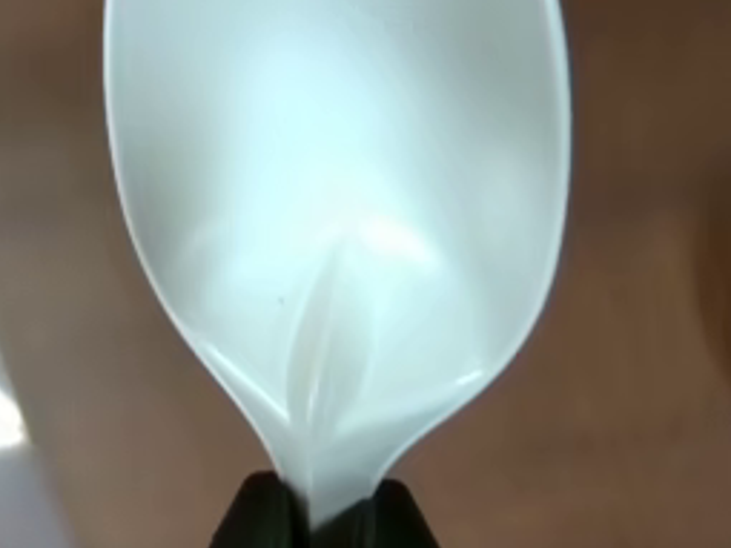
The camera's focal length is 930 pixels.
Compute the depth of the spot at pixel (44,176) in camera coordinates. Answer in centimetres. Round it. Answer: 26 cm
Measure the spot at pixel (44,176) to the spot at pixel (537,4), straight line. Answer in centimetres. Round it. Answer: 15 cm
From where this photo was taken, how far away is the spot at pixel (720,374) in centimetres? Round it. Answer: 25 cm
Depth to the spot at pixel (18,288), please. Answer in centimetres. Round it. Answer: 27 cm
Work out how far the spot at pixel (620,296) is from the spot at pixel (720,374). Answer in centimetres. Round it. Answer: 3 cm
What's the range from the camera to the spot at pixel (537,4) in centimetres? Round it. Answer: 24 cm
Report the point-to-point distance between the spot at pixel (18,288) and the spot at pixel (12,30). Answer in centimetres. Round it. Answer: 8 cm
